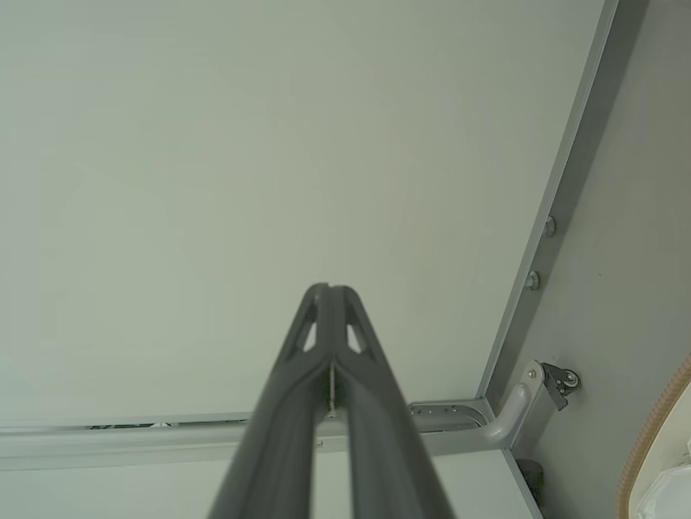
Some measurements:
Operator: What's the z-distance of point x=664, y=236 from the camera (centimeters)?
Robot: Around 55.8 cm.
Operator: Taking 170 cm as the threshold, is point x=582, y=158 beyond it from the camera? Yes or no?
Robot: No
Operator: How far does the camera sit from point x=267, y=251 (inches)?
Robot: Somewhere near 26.4 in.
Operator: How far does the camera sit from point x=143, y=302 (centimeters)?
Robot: It's about 67.9 cm away.
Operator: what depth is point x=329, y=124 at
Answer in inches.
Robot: The depth is 22.9 in.
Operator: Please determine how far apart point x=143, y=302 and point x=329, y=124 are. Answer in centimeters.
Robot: Around 41.5 cm.
